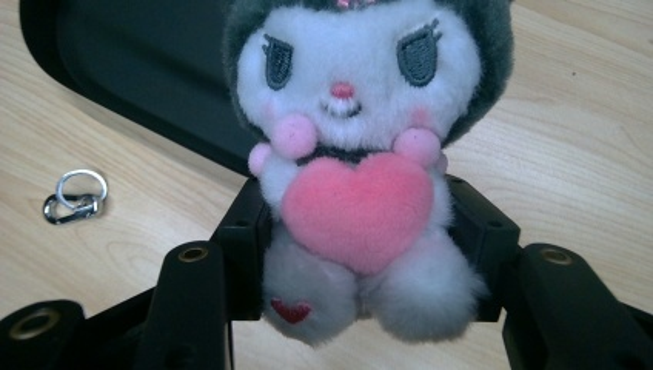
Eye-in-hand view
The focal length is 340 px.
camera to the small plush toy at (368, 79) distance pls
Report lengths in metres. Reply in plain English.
In this image, the depth of the small plush toy at (368, 79) is roughly 0.072 metres.

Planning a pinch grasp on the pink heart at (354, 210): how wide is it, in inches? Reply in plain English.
To fit around the pink heart at (354, 210), the fingers should spread 1.2 inches.

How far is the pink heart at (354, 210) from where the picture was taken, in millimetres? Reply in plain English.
From the viewpoint of this photo, the pink heart at (354, 210) is 72 millimetres away.

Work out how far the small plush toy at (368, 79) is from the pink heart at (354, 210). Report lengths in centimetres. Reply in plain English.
From the small plush toy at (368, 79) to the pink heart at (354, 210) it is 2.8 centimetres.

